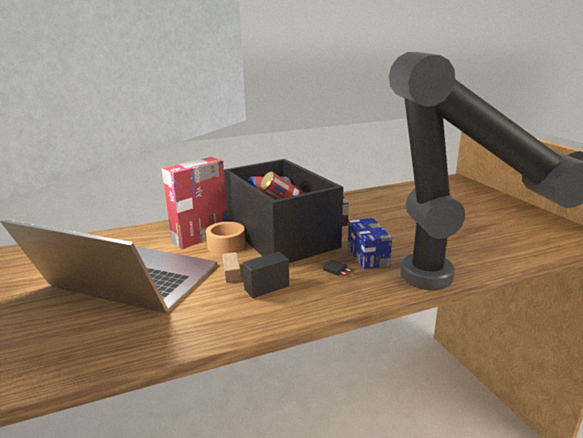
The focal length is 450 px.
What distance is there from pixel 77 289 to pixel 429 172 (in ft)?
2.62

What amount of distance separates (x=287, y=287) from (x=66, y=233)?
1.524 feet

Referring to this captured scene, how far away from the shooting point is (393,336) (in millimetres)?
2083

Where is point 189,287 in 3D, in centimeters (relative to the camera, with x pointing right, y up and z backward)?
(-22.6, -15.3, -100.6)

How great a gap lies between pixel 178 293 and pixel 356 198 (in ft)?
2.43

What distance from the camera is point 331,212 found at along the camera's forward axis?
1136 mm

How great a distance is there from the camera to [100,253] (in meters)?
0.85

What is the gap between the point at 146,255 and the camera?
3.759 ft

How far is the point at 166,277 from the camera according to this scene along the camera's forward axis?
104.7 cm

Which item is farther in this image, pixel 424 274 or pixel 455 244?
pixel 455 244

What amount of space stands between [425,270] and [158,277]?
1.994 feet

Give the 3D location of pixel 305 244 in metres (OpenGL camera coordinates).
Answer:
(0.035, -0.065, -1.129)

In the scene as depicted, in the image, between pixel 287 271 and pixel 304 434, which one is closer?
pixel 287 271

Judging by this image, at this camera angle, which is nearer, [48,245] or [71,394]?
[71,394]

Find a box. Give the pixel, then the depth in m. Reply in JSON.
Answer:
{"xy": [194, 199], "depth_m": 1.181}

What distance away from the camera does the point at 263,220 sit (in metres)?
1.10

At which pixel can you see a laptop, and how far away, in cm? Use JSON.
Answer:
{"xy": [109, 266], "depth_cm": 88.0}

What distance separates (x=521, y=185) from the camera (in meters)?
1.48

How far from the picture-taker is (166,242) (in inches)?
48.79
